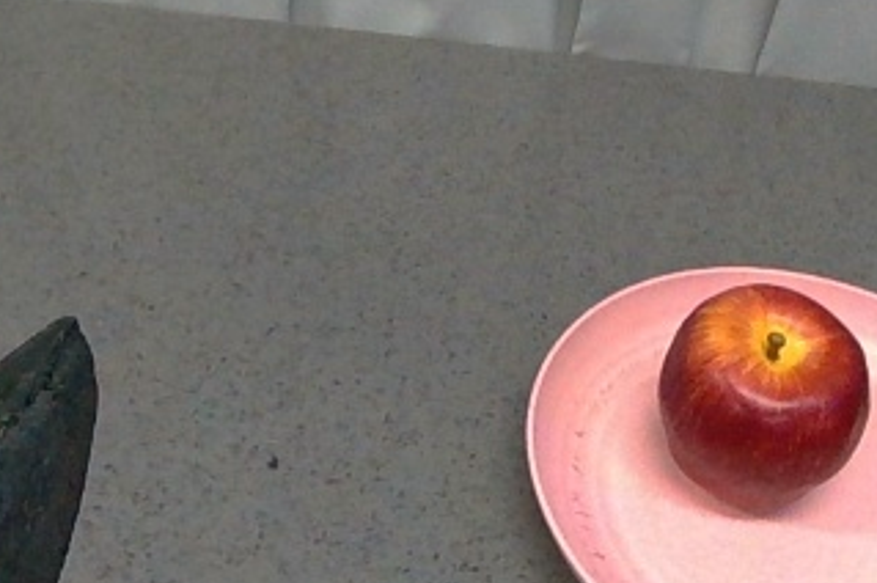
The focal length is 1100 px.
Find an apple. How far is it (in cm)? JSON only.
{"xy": [762, 389], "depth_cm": 40.2}
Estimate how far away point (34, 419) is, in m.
0.085
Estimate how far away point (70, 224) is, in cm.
57.2
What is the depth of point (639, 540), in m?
0.419
